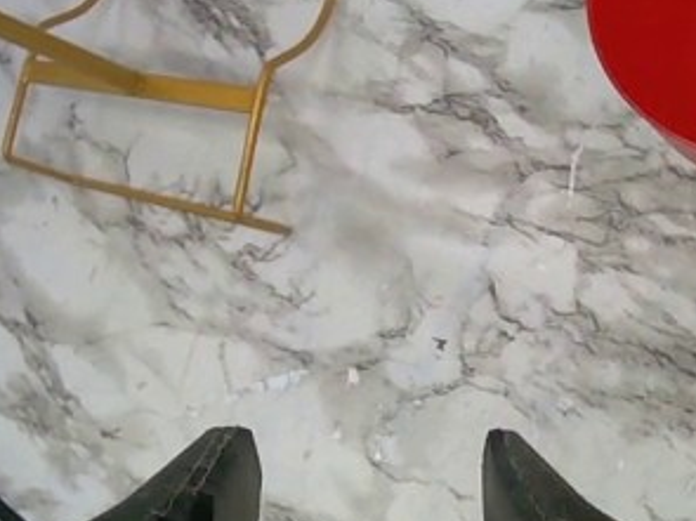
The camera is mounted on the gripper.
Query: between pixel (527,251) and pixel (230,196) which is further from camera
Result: pixel (230,196)
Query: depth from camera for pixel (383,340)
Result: 422mm
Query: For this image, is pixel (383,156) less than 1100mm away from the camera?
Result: yep
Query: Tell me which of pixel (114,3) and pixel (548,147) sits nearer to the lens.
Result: pixel (548,147)
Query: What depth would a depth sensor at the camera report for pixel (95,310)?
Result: 516mm
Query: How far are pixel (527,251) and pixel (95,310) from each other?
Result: 250mm
